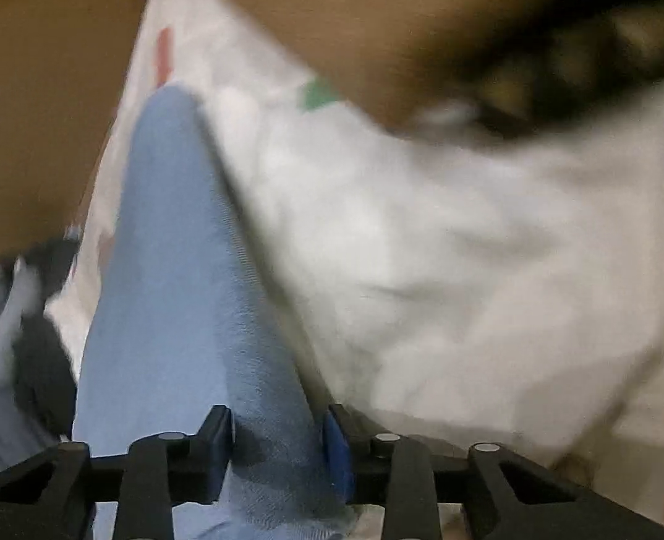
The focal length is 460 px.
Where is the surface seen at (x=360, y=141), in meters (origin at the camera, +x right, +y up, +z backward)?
(0.011, 0.046, -0.160)

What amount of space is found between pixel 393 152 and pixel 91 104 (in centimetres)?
52.9

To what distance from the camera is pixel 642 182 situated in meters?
0.08

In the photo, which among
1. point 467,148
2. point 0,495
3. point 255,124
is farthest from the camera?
point 255,124

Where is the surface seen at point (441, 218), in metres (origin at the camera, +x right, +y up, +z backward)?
(0.032, 0.015, -0.131)

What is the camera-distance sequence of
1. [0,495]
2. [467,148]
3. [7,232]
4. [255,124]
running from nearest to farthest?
[0,495], [467,148], [255,124], [7,232]

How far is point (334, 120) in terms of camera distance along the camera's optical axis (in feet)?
0.57

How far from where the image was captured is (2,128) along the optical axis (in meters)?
0.49

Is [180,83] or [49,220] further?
[49,220]

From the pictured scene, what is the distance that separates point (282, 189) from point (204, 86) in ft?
0.41

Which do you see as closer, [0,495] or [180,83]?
[0,495]

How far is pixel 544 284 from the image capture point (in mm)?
106

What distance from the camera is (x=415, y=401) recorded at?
14.0 cm

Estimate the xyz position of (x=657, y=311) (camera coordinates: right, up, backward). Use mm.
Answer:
(73, -7, -82)

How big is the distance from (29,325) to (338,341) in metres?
0.71

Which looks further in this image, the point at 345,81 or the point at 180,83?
the point at 180,83

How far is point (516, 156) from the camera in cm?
10.8

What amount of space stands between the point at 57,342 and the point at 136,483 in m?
0.73

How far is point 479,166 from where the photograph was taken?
0.387 ft

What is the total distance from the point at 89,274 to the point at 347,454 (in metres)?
0.59

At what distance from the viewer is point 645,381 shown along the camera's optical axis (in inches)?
3.31

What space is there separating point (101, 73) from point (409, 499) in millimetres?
565

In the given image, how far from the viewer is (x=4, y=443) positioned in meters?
0.72
